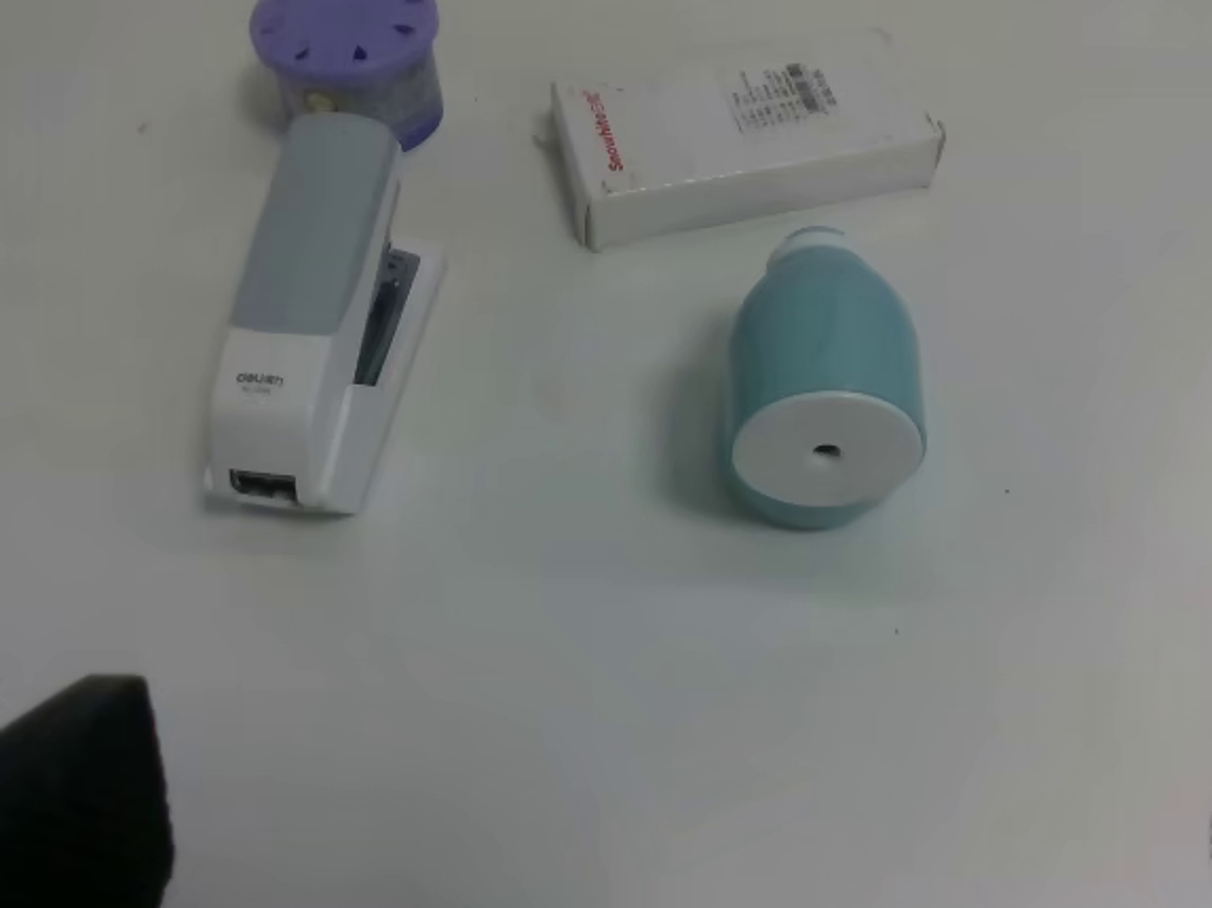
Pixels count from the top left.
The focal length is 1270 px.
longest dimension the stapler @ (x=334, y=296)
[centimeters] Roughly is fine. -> Maybe 14cm.
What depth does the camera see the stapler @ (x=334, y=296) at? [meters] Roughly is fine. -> Looks like 0.42m.
